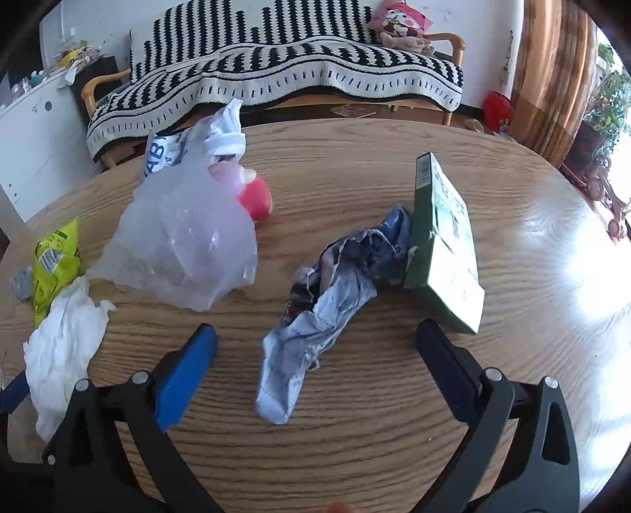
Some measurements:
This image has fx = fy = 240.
**Can you tell if the point at (x=221, y=297) is more than 0.065 meters away from the camera?**
yes

**Depth reading at the point at (x=172, y=317)? Answer in a sentence.**
The camera sees the point at (x=172, y=317) at a depth of 0.119 meters.

**i need the depth for the point at (x=312, y=60)
Answer in a sentence.**
The camera sees the point at (x=312, y=60) at a depth of 0.622 meters.

